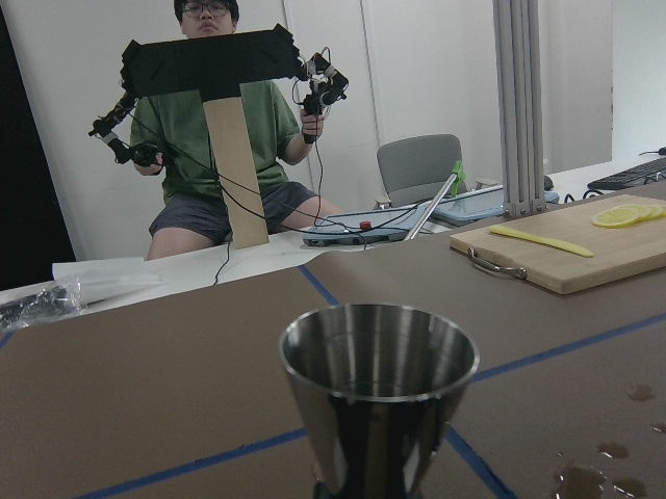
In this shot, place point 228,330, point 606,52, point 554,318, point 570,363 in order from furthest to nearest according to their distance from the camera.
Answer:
point 606,52
point 228,330
point 554,318
point 570,363

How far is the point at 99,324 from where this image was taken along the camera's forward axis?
0.633m

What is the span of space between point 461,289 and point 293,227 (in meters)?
1.071

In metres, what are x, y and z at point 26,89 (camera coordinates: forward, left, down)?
(2.156, 1.374, -0.728)

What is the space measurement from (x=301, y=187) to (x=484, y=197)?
24.52 inches

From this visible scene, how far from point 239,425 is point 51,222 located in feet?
7.224

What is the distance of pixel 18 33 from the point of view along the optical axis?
6.928 ft

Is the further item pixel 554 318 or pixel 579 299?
pixel 579 299

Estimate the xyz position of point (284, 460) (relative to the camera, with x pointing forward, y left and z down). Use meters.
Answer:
(0.330, 0.033, 0.142)

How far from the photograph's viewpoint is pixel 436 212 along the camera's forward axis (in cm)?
127.2

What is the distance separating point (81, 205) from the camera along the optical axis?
2325 mm

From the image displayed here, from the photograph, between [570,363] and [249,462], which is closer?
[249,462]

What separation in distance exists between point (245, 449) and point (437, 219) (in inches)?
39.89

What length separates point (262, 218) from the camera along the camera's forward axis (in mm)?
1256

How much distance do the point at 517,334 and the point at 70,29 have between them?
2.451m

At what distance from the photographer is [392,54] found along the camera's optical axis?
266.6cm

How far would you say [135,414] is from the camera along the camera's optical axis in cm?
41.2

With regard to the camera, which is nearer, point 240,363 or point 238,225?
point 240,363

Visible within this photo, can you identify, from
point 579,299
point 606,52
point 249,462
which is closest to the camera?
point 249,462

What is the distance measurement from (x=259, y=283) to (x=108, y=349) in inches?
8.47

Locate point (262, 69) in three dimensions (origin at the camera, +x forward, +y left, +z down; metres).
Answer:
(1.231, 0.180, -0.467)

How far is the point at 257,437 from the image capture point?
358 mm

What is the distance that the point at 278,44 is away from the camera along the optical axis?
4.029 feet
